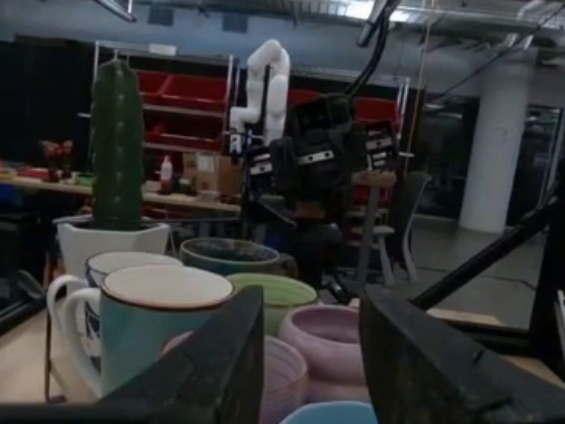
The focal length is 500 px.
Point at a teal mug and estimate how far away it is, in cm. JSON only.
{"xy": [161, 297], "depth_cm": 32.6}
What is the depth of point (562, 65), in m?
4.693
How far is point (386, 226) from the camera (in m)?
2.725
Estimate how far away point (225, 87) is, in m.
3.557
